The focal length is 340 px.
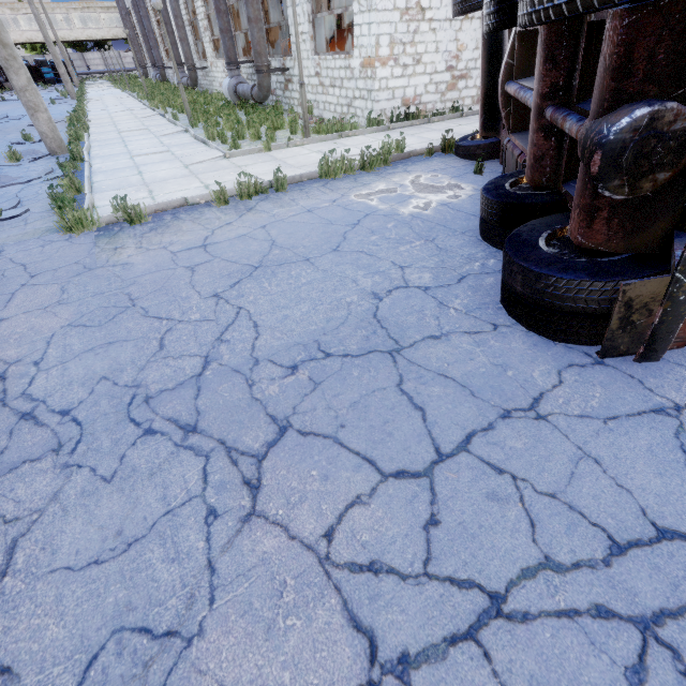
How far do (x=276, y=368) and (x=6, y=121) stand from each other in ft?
80.3

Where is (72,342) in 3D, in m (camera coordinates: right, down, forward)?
(-2.51, 0.00, 3.18)

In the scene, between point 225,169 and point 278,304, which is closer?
point 278,304

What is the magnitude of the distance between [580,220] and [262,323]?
2772 mm

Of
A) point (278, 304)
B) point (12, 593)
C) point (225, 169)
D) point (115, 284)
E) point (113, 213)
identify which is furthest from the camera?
point (225, 169)

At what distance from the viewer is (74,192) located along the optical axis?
6801mm

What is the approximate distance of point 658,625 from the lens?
4.82ft

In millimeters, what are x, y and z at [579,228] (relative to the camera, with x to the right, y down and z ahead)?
(1838, -888, 2668)

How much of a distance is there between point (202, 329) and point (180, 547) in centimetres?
193

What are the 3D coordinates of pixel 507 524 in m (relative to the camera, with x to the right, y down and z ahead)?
(0.86, 0.95, 1.80)

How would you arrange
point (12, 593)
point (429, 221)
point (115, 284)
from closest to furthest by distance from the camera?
point (12, 593) < point (115, 284) < point (429, 221)

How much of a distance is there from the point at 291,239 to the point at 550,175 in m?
3.12

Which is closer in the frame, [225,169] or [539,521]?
[539,521]

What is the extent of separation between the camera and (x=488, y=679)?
1.37 metres

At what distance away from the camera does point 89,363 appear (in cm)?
294

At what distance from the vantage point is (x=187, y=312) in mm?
3465

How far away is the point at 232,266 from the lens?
4.17 m

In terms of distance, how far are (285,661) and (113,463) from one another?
1.55 metres

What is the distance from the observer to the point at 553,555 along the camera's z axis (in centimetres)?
168

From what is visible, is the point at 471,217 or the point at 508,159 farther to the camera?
the point at 508,159

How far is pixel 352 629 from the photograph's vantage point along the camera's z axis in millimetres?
1510

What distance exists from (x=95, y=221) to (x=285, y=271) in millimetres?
3622

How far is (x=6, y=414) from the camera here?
2.56 m
